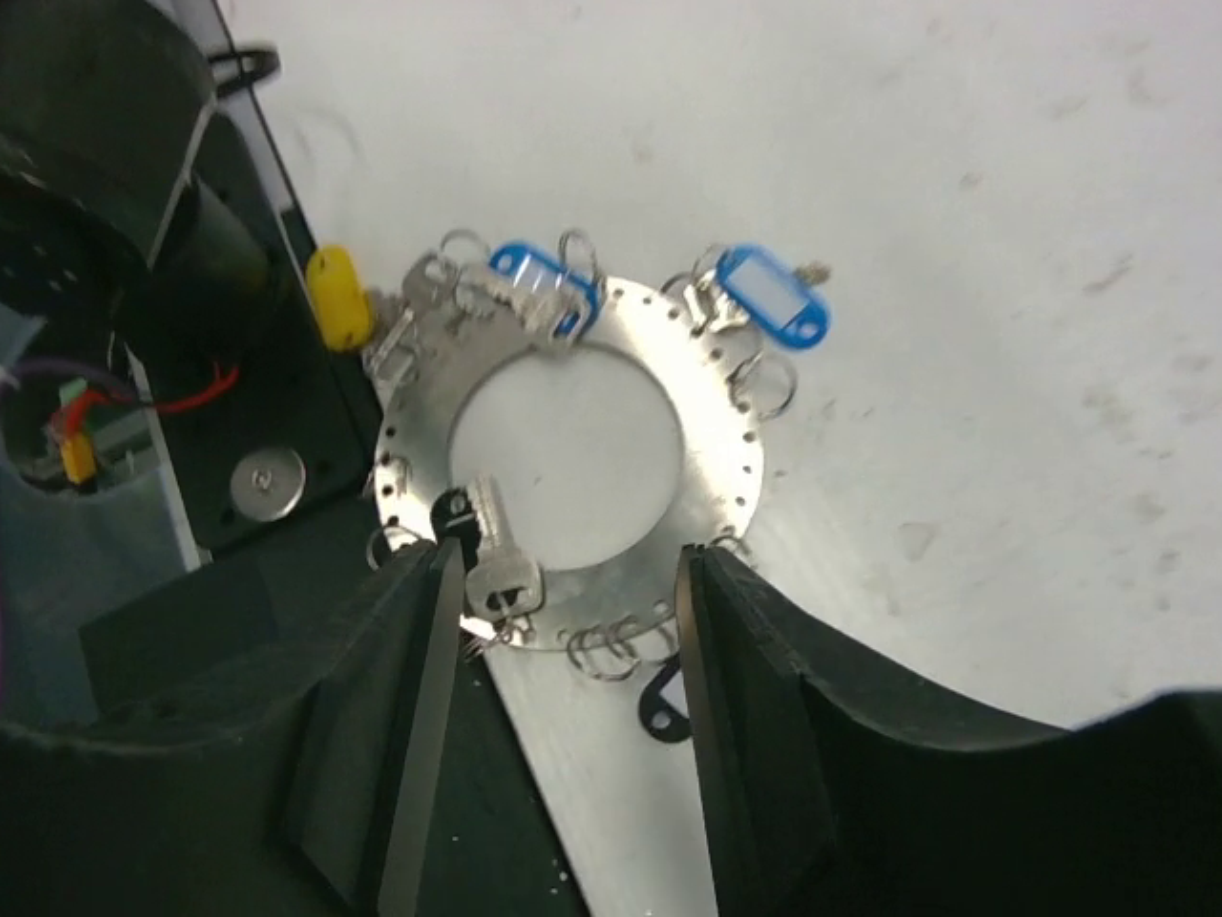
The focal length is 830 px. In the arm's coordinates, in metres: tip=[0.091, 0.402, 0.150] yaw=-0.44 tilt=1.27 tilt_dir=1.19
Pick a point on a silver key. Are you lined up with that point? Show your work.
Silver key: at (503, 577)
Where the gripper would land if lowered straight down: (641, 667)
Gap right in the image ~ -0.047 m
Gap up in the image ~ 0.031 m
Image right, in the arm's axes = (cos(yaw), sin(yaw)) = (cos(-0.44), sin(-0.44)) = (0.905, -0.426)
Image up, in the arm's axes = (-sin(yaw), cos(yaw)) = (0.426, 0.905)
Move = gap right * image right + gap up * image up = -0.047 * (0.905, -0.426) + 0.031 * (0.426, 0.905) = (-0.029, 0.048) m
New position = tip + move = (0.091, 0.402) + (-0.029, 0.048) = (0.062, 0.450) m
Length of the move = sqrt((-0.029)**2 + 0.048**2) = 0.056 m
Lined up (within 0.02 m)? 0.056 >= 0.02, so no
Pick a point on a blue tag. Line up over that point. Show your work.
Blue tag: at (783, 306)
Where the gripper would land if lowered straight down: (641, 667)
Gap right in the image ~ 0.057 m
Gap up in the image ~ 0.128 m
Image right, in the arm's axes = (cos(yaw), sin(yaw)) = (cos(-0.44), sin(-0.44)) = (0.905, -0.426)
Image up, in the arm's axes = (-sin(yaw), cos(yaw)) = (0.426, 0.905)
Move = gap right * image right + gap up * image up = 0.057 * (0.905, -0.426) + 0.128 * (0.426, 0.905) = (0.106, 0.092) m
New position = tip + move = (0.091, 0.402) + (0.106, 0.092) = (0.197, 0.494) m
Length of the move = sqrt(0.106**2 + 0.092**2) = 0.140 m
Lined up before the move (within 0.02 m)? 0.140 >= 0.02, so no
